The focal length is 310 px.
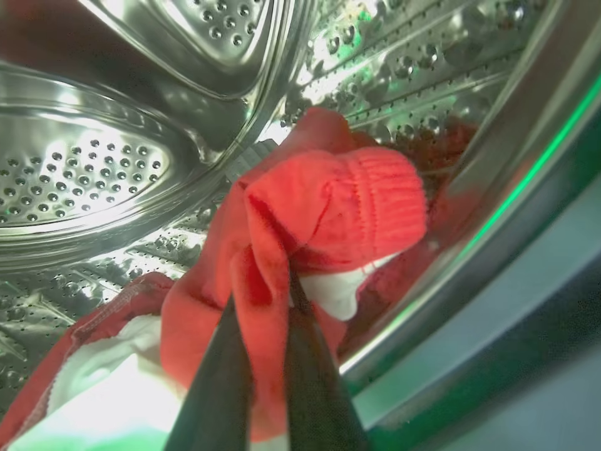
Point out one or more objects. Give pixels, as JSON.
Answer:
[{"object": "red clothes", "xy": [330, 200]}]

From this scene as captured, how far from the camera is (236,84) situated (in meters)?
0.320

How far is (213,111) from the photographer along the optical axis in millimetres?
325

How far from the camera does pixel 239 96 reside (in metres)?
0.324

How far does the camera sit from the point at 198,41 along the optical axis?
0.956ft

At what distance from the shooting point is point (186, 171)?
344mm
